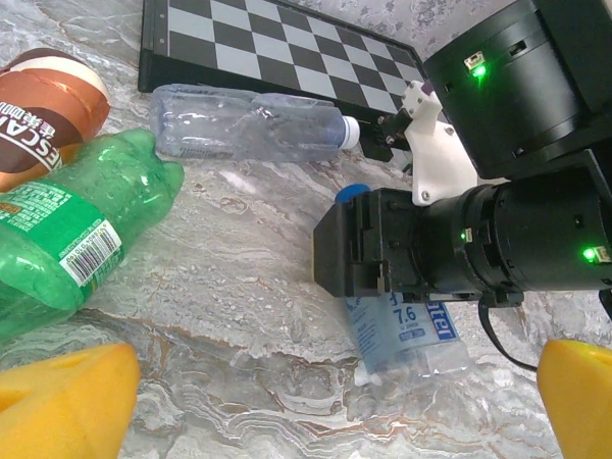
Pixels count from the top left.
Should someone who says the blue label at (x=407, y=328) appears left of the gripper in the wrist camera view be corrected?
Yes.
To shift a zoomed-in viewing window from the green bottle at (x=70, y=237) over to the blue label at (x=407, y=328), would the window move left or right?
Right.
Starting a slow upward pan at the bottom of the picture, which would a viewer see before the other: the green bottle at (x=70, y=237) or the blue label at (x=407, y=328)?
The blue label.
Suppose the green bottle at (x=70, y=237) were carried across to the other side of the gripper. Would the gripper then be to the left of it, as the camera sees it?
Yes.
